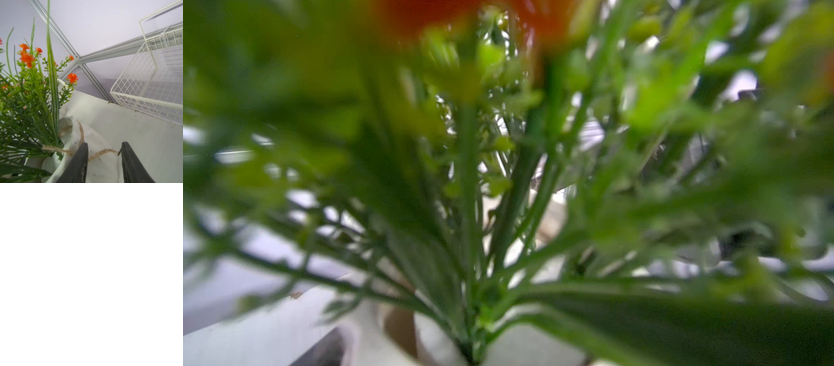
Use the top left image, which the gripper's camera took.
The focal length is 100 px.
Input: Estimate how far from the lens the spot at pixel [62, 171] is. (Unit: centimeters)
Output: About 8.6 centimeters.
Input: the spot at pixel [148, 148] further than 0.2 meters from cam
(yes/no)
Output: No.
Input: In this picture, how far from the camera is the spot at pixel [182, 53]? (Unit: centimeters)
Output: About 20.2 centimeters.
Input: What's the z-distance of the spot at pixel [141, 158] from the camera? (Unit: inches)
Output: About 4.8 inches.
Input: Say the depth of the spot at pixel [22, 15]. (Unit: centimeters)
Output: About 53.5 centimeters.
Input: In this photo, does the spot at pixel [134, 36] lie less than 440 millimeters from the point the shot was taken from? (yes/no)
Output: Yes.
